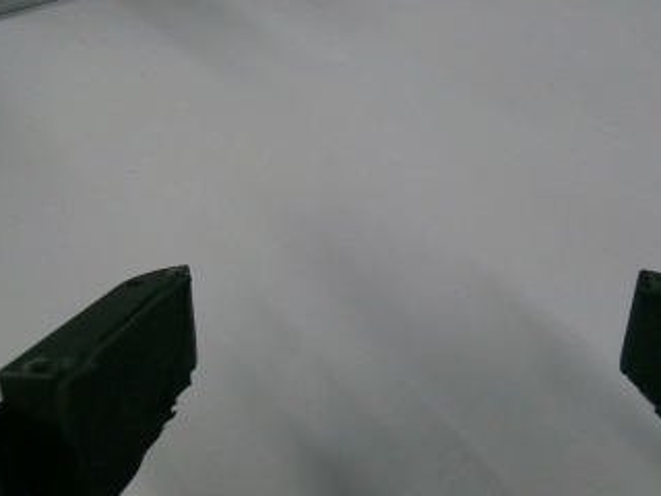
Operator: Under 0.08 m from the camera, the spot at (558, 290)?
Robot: No
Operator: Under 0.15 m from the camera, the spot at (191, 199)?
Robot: No
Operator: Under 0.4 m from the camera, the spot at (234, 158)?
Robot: Yes
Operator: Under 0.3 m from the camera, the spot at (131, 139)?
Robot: Yes
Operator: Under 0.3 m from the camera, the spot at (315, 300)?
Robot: Yes
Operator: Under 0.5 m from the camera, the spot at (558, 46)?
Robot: Yes
